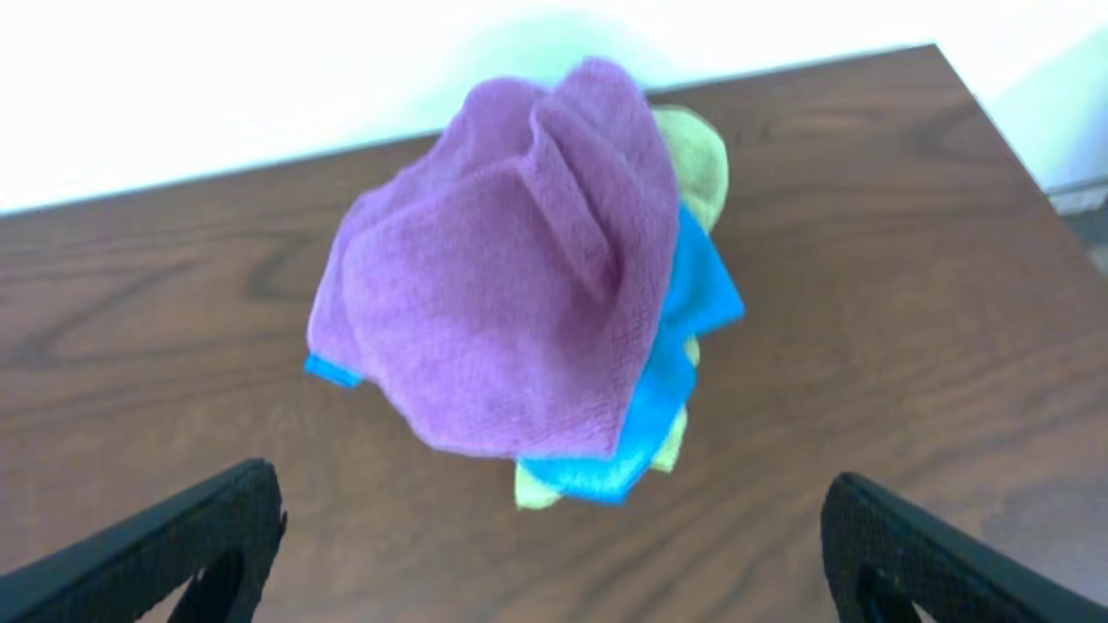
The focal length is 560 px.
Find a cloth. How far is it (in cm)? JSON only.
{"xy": [490, 295], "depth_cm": 26.9}
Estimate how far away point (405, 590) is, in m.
0.292
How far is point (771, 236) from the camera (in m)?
0.382
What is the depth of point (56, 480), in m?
0.306
